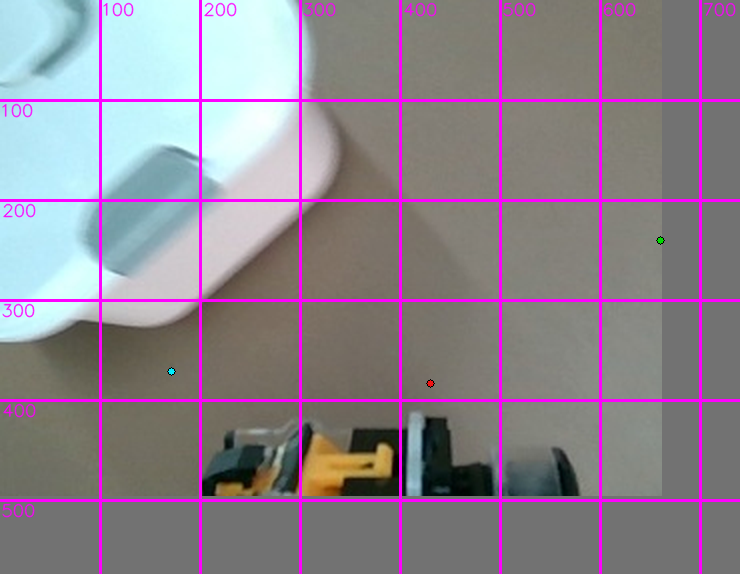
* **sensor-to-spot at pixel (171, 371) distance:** 53.2cm
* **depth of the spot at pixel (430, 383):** 47.5cm
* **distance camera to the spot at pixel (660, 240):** 45.0cm
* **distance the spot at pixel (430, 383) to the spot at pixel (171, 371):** 17.6cm
